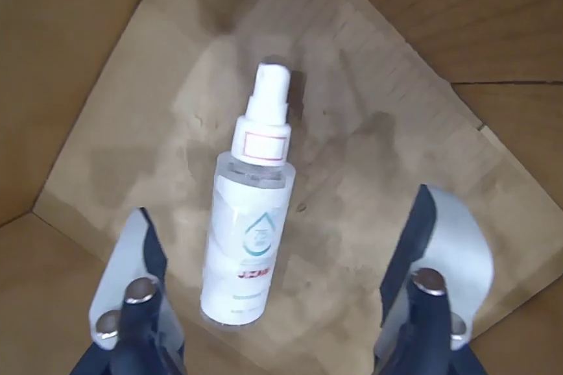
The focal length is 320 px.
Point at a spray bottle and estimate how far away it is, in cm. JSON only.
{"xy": [250, 206], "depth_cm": 13.4}
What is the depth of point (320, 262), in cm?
19.4
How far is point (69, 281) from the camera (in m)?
0.185
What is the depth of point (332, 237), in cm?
18.8
